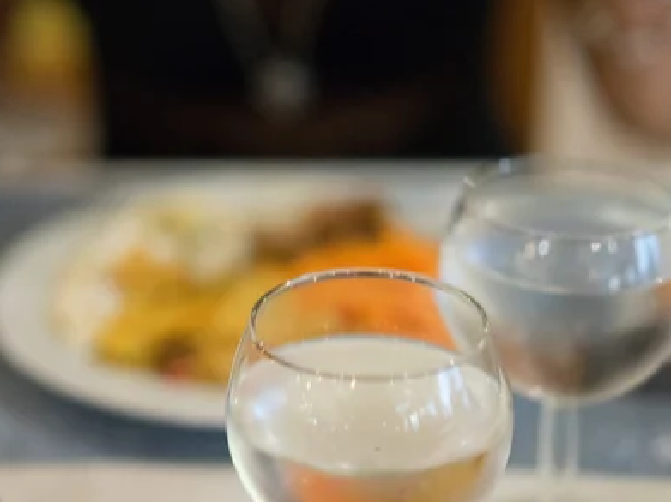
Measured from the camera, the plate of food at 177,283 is 39.4 in away.
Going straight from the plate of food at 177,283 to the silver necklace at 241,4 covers 18.0 in.
